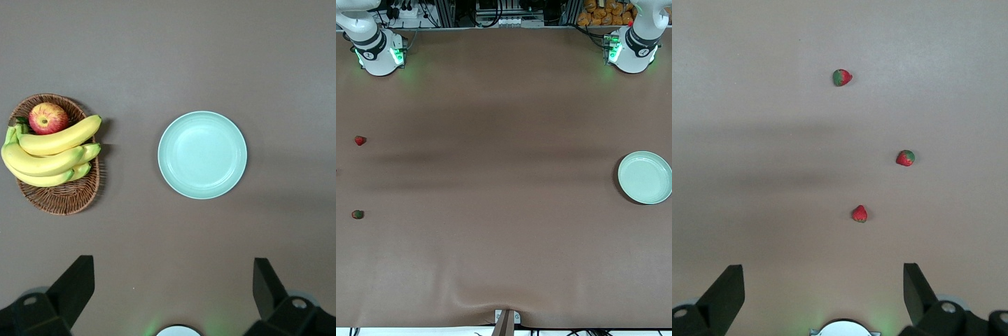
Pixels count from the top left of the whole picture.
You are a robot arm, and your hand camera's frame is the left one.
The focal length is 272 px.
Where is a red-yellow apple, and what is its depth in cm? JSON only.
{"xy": [47, 117], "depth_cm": 56.0}
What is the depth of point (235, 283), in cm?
69.0
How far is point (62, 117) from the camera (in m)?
0.575
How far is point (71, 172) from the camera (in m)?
0.578
